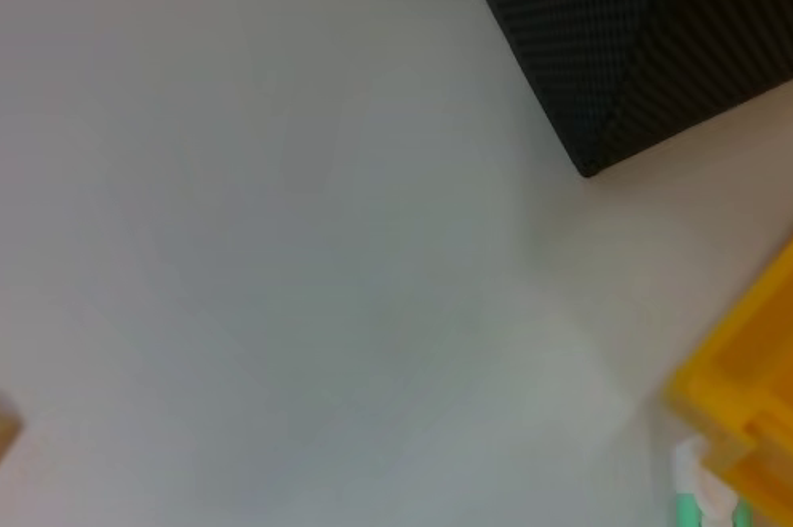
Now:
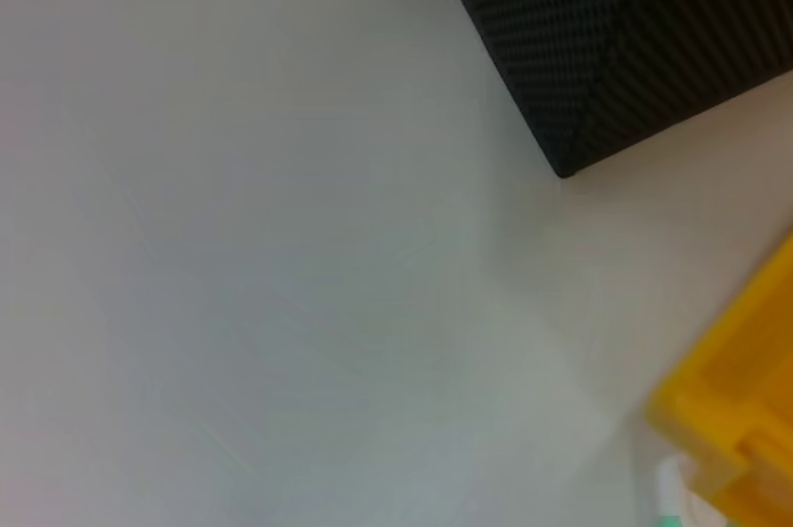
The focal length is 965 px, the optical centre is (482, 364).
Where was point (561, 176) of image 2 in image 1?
[585, 175]
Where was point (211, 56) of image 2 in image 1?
[257, 60]
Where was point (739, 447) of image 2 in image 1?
[747, 428]
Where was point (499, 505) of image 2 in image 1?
[525, 482]
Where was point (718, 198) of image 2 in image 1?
[733, 195]
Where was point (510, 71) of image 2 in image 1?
[538, 74]
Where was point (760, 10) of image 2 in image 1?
[773, 21]
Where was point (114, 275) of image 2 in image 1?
[168, 265]
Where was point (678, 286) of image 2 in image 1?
[695, 278]
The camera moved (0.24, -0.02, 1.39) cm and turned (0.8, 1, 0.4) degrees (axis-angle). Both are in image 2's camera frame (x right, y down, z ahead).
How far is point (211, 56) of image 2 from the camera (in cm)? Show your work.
Same point in image 1: (257, 60)
Lens distortion: small
Without the rotation = (257, 60) rotated by (-0.8, -1, -0.4) degrees = (238, 75)
Disparity in x = 238 - 211 = 27 px
Pixels from centre = 238 - 482 = -244 px
Depth = (focal length · move right - pixels from centre · move ahead) / disparity = (965 · 0.24 - (-244) · 1.39) / 27 = (231.6 - (-339.16)) / 27 = 570.76 / 27 = 21.1 cm
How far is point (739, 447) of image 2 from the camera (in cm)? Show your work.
Same point in image 1: (747, 428)
Lens distortion: small
Without the rotation = (747, 428) rotated by (-0.8, -1, -0.4) degrees = (730, 439)
Disparity in x = 730 - 739 = -9 px, too small to triangulate
Estimated depth ≈ 14.1 cm
